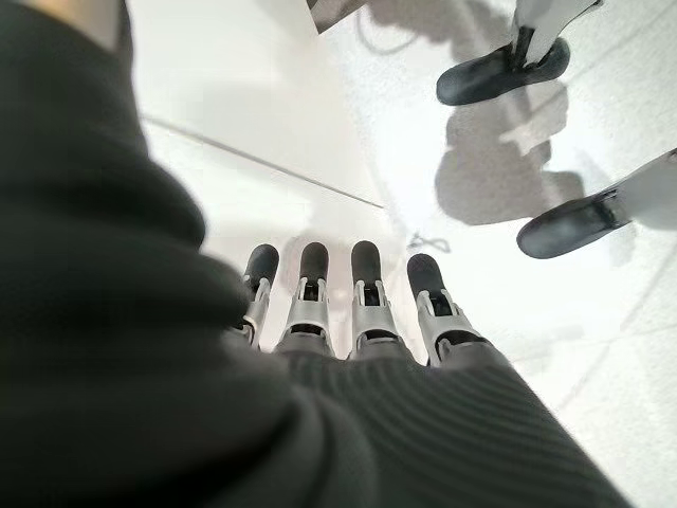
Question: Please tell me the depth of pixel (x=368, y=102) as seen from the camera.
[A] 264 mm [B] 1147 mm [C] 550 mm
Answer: [C] 550 mm

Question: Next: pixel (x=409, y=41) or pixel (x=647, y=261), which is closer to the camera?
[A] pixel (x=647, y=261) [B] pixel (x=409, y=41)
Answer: [A] pixel (x=647, y=261)

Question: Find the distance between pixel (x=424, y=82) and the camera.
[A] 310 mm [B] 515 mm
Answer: [B] 515 mm

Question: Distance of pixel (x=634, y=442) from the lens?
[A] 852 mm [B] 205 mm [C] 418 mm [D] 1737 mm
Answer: [C] 418 mm

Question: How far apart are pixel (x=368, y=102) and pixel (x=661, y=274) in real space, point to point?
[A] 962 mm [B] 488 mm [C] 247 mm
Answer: [B] 488 mm

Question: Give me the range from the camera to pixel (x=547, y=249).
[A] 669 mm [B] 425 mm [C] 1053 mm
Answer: [B] 425 mm

